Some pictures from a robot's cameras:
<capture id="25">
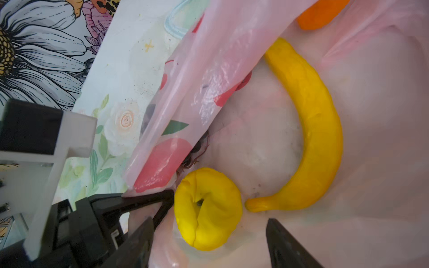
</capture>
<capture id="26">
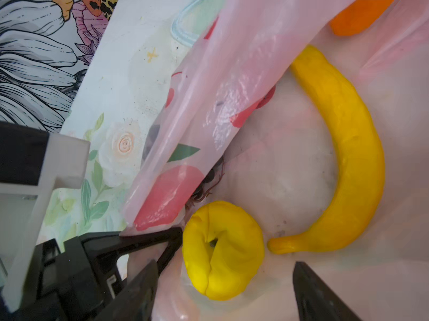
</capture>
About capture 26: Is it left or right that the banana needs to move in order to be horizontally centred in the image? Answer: left
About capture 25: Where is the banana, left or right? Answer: right
